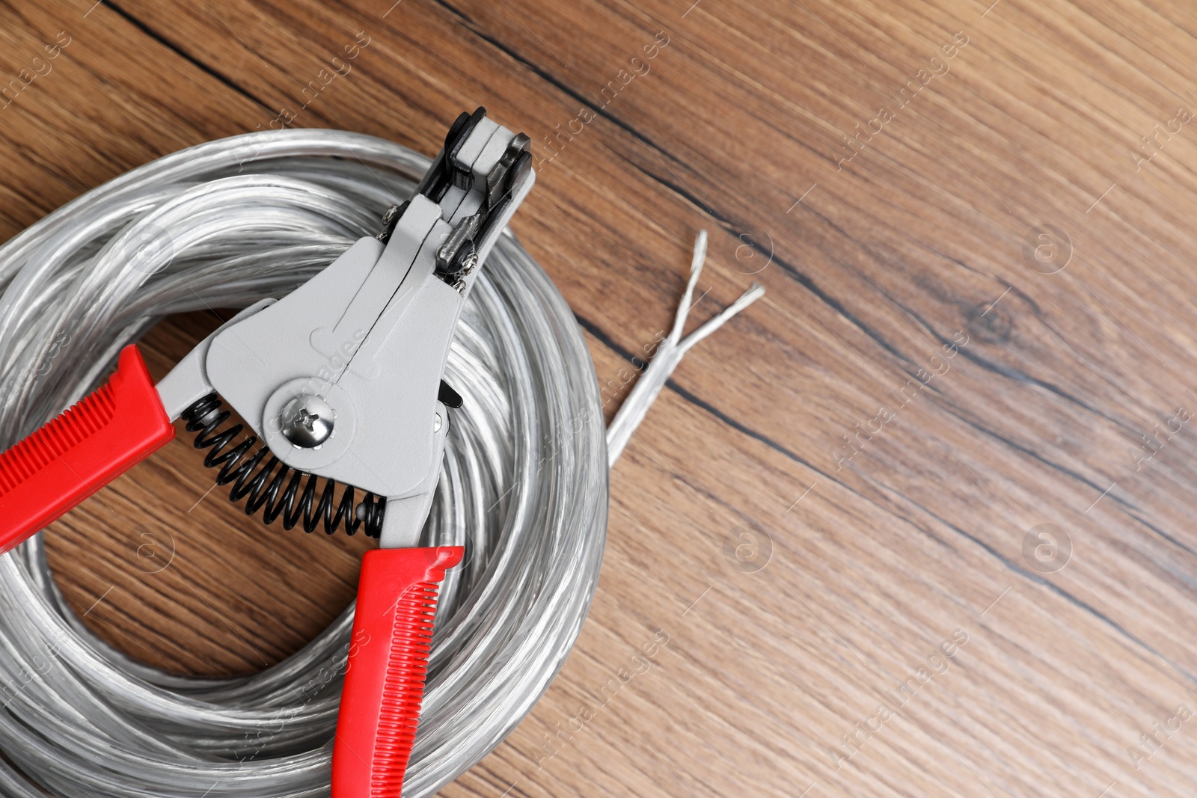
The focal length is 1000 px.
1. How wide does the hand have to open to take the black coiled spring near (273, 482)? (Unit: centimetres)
1.2
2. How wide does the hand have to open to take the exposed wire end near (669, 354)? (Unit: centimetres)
0.6
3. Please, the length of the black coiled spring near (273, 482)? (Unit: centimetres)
4.7
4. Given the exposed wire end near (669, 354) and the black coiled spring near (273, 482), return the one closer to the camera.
black coiled spring
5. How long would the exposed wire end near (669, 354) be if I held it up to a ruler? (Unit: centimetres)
6.2
